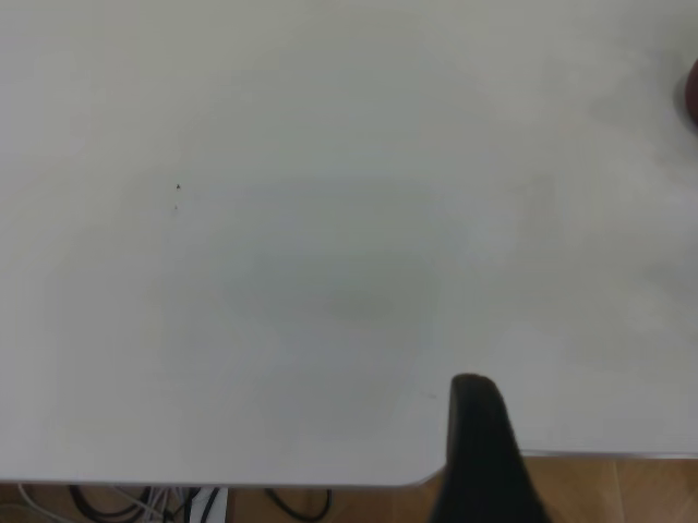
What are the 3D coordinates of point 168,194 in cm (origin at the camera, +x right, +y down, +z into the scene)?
(-15.4, -6.2, 55.1)

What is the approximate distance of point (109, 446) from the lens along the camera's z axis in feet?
1.52

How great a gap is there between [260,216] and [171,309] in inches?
4.04

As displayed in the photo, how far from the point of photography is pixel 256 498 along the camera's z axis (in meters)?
1.36

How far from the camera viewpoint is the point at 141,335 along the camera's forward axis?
0.50m

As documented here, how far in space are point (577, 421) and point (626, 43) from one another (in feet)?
1.19

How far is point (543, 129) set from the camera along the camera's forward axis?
0.58 m

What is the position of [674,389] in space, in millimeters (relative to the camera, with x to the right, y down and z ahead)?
(226, 86, 480)

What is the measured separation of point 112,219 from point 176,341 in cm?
12.1

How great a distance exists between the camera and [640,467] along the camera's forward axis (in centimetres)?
139.6

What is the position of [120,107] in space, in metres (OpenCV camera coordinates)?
(-0.206, -0.142, 0.589)

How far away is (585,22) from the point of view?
2.073 ft

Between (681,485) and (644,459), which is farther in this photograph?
(681,485)

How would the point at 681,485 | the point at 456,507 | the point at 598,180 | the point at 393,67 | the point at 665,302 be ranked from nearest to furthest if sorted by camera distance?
the point at 456,507
the point at 665,302
the point at 598,180
the point at 393,67
the point at 681,485

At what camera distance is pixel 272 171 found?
561mm

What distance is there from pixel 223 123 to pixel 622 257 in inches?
13.72

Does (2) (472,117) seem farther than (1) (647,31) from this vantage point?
No

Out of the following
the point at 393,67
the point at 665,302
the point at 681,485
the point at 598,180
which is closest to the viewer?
the point at 665,302

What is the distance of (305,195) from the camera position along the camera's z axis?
0.55 m

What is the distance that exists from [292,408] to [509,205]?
239mm

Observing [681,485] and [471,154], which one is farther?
[681,485]

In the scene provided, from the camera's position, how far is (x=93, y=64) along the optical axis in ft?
2.00

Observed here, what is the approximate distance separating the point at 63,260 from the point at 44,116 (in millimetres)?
147
